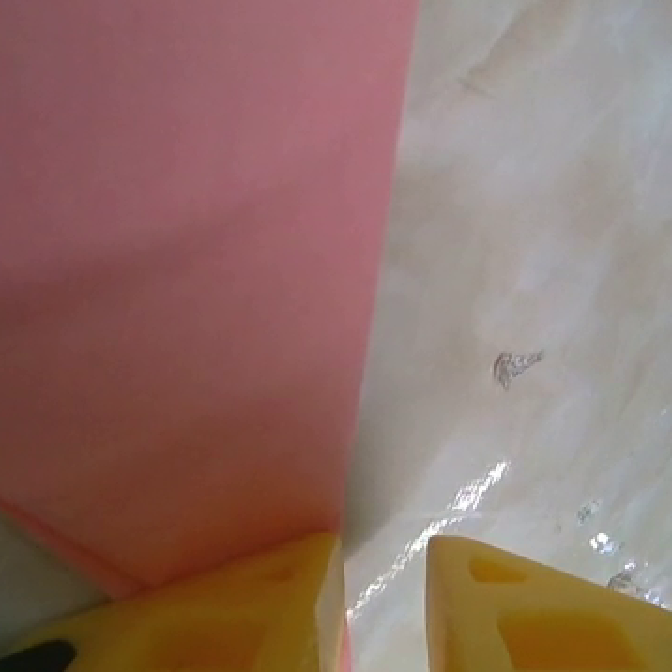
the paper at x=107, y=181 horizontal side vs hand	left
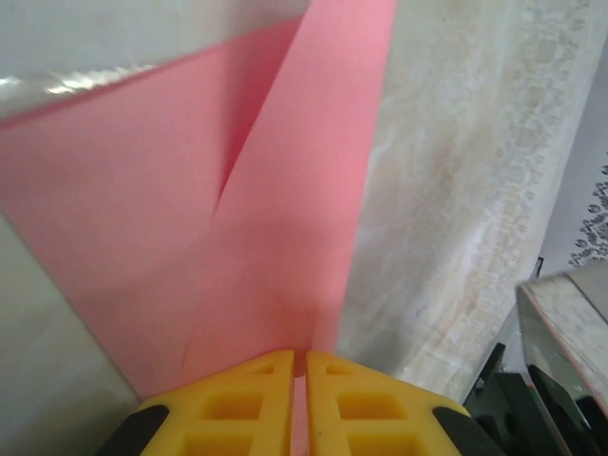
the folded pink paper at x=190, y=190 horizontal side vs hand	left
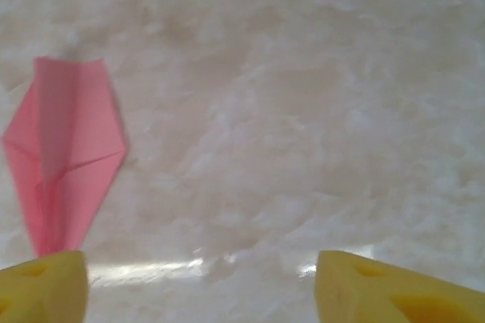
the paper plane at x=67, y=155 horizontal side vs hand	left
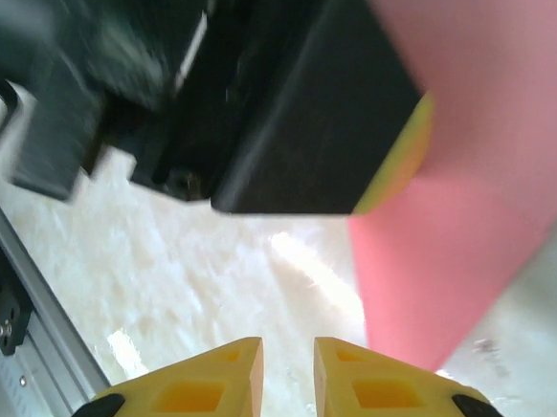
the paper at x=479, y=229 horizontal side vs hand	right
